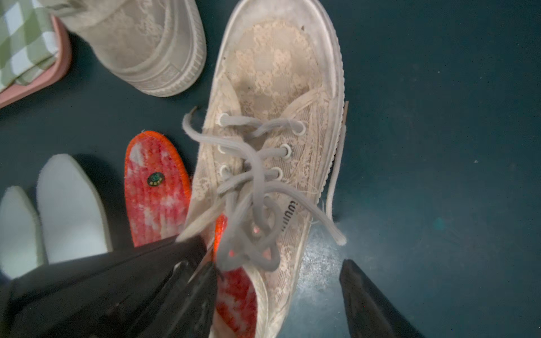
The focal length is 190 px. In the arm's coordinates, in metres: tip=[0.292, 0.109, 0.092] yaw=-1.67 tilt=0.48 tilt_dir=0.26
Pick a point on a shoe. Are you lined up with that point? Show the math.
Shoe: pixel (145, 37)
Going straight down, the gripper lands at: (278, 260)
Gap right in the image: about -0.096 m
Gap up in the image: about 0.133 m
Image right, in the arm's axes = (cos(yaw), sin(yaw)) = (cos(-1.67), sin(-1.67)) = (-0.099, -0.995)
Image up, in the arm's axes = (-sin(yaw), cos(yaw)) = (0.995, -0.099)
Move = gap right * image right + gap up * image up = -0.096 * (-0.099, -0.995) + 0.133 * (0.995, -0.099) = (0.142, 0.082) m
Goal = tip + move = (0.292, 0.109) + (0.142, 0.082) = (0.434, 0.191) m
Distance to move = sqrt(0.142^2 + 0.082^2) = 0.164 m
Lined up (within 0.02 m)? 0.164 >= 0.02, so no
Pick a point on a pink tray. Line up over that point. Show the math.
Pink tray: pixel (59, 69)
Going straight down, the gripper lands at: (278, 260)
Gap right in the image: about -0.235 m
Gap up in the image: about 0.139 m
Image right, in the arm's axes = (cos(yaw), sin(yaw)) = (cos(-1.67), sin(-1.67)) = (-0.099, -0.995)
Image up, in the arm's axes = (-sin(yaw), cos(yaw)) = (0.995, -0.099)
Move = gap right * image right + gap up * image up = -0.235 * (-0.099, -0.995) + 0.139 * (0.995, -0.099) = (0.162, 0.220) m
Goal = tip + move = (0.292, 0.109) + (0.162, 0.220) = (0.454, 0.329) m
Distance to move = sqrt(0.162^2 + 0.220^2) = 0.273 m
Lined up before moving (within 0.02 m)? 0.273 >= 0.02, so no
